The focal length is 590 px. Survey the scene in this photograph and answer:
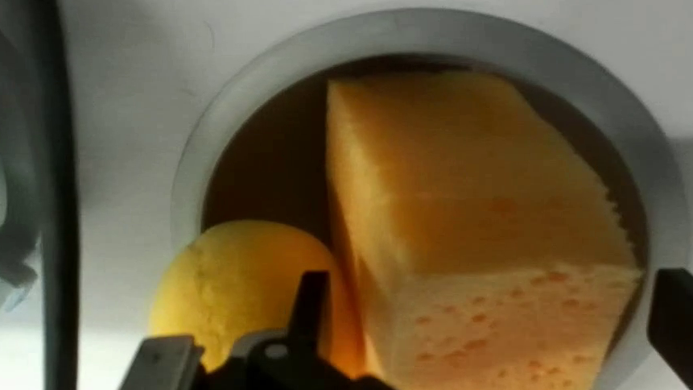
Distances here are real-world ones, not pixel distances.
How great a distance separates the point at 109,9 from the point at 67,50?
21mm

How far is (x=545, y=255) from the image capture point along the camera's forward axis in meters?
0.125

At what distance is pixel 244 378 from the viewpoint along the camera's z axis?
0.112 metres

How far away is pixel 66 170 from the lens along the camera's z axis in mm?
204

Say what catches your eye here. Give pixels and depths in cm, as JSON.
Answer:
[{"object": "round sink", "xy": [421, 30], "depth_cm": 15.8}, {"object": "orange-yellow block", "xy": [476, 238], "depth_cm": 12.7}]

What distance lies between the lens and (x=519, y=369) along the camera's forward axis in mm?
137

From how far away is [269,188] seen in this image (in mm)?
192

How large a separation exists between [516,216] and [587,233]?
0.65 inches

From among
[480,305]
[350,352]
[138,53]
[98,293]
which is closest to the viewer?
[480,305]

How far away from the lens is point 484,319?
0.126 m

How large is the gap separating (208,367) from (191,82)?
0.084 meters

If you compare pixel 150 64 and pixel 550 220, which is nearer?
pixel 550 220

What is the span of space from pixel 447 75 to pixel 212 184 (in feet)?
0.272

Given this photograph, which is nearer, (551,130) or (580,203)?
(580,203)

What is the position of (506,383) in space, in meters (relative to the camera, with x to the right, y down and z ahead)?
(0.039, 0.046, 0.139)

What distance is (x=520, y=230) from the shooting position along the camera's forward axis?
130 millimetres

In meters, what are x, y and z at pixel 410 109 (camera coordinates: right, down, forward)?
(0.017, -0.023, 0.158)

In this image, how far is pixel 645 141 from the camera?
155 mm
